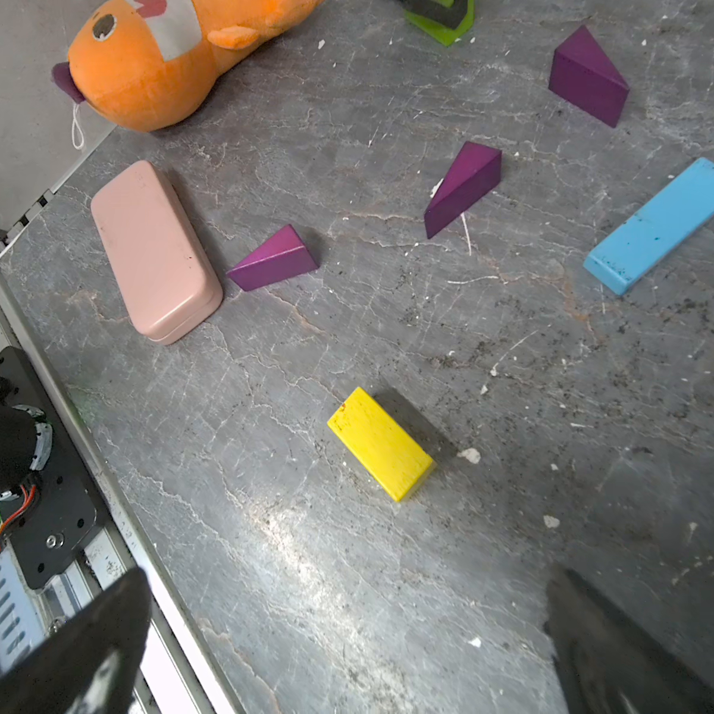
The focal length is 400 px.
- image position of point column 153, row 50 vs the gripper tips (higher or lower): higher
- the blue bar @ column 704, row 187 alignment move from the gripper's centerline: right by 202 mm, then up by 66 mm
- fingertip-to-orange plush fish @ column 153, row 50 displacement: left by 170 mm, then up by 151 mm, then forward by 335 mm
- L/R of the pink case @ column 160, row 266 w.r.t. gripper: left
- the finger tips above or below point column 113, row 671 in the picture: above
